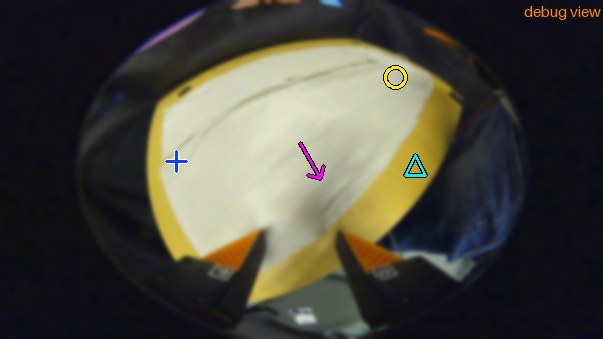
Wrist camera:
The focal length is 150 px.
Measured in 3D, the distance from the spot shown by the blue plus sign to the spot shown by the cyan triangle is 40 centimetres.
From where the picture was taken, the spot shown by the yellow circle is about 26 centimetres away.
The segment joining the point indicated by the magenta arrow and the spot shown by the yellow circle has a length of 38 centimetres.
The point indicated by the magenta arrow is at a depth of 18 centimetres.
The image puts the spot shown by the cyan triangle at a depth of 18 centimetres.
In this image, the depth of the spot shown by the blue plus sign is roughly 20 centimetres.
